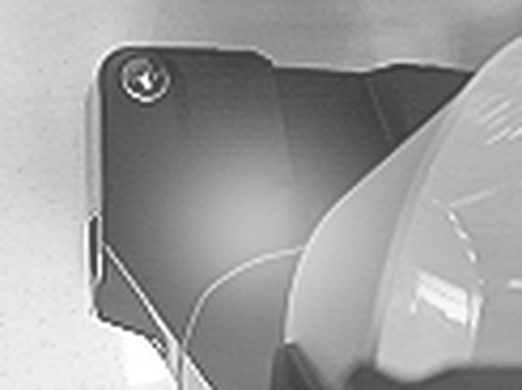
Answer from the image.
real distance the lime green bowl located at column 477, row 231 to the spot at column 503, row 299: 35 millimeters
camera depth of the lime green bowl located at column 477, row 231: 196 millimeters
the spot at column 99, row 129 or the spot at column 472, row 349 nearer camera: the spot at column 472, row 349
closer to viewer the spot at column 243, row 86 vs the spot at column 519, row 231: the spot at column 519, row 231
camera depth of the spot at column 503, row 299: 195 millimeters
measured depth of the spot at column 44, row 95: 690 millimeters
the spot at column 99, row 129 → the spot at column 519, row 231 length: 389 millimeters
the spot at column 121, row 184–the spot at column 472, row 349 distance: 340 millimeters
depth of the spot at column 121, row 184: 404 millimeters
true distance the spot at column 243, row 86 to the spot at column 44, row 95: 434 millimeters
